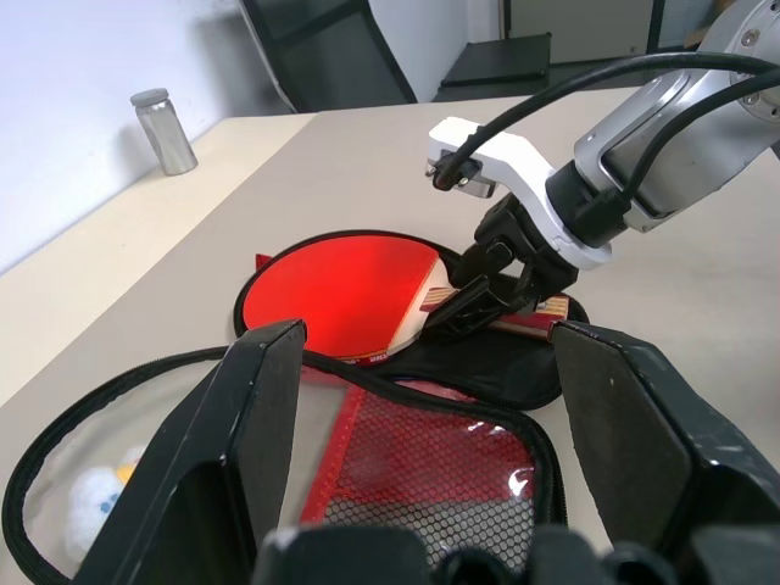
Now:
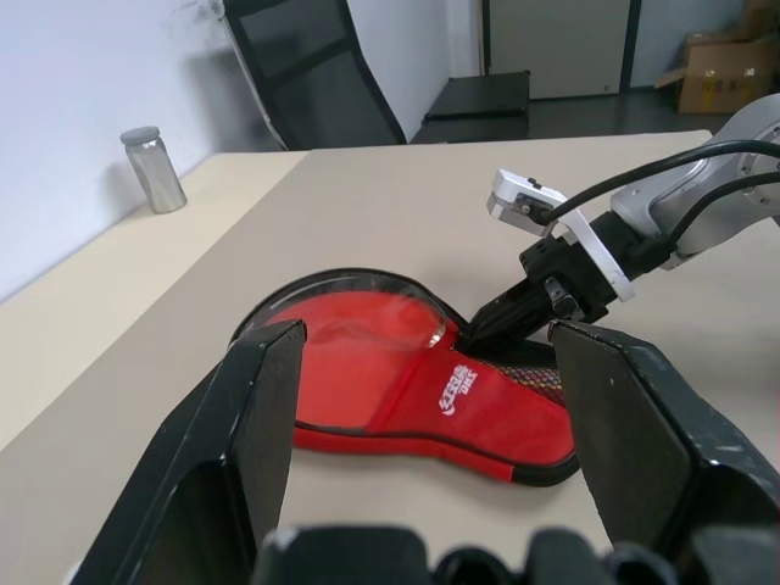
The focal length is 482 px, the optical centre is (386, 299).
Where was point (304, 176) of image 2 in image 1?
[311, 137]
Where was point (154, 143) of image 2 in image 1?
[163, 104]
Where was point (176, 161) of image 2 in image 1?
[186, 124]
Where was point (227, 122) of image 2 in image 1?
[237, 86]
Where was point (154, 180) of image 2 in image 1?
[164, 143]
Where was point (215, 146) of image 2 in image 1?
[225, 111]
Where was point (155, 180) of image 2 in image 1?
[165, 143]
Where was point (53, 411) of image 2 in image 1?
[68, 354]
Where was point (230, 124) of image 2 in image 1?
[240, 89]
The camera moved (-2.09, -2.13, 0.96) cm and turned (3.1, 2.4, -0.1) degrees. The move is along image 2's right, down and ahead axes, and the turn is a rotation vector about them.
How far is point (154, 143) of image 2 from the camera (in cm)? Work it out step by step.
Same point in image 1: (163, 104)
Lens distortion: small
Corrected for the turn = (163, 104) rotated by (-3.1, -2.4, 0.1) degrees = (143, 130)
Shift in y = 130 - 143 = -13 px
Pixels from centre = 130 - 299 = -169 px
Depth = (focal length * move down - pixels from centre * move ahead) / shift = (482 * (-2.13) - (-169) * 0.96) / (-13) = (-1026.66 - (-162.24)) / (-13) = -864.42 / (-13) = 66.5 cm
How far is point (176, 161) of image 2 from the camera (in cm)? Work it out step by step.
Same point in image 1: (186, 124)
Lens distortion: small
Corrected for the turn = (186, 124) rotated by (-3.1, -2.4, 0.1) degrees = (166, 150)
Shift in y = 150 - 161 = -11 px
Pixels from centre = 150 - 299 = -149 px
Depth = (focal length * move down - pixels from centre * move ahead) / shift = (482 * (-2.13) - (-149) * 0.96) / (-11) = (-1026.66 - (-143.04)) / (-11) = -883.62 / (-11) = 80.3 cm
